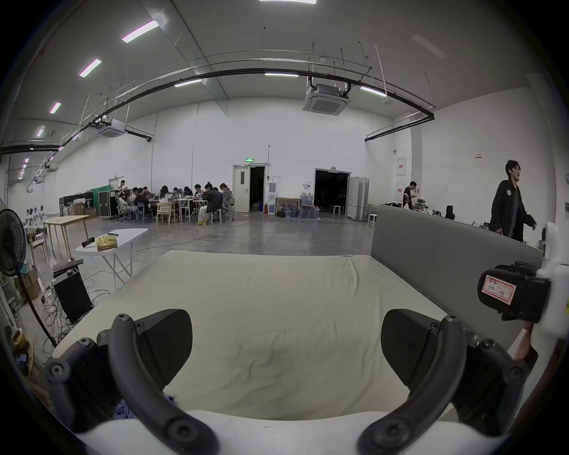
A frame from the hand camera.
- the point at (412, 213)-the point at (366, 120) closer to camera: The point at (412, 213)
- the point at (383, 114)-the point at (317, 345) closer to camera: The point at (317, 345)
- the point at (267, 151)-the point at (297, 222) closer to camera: The point at (297, 222)
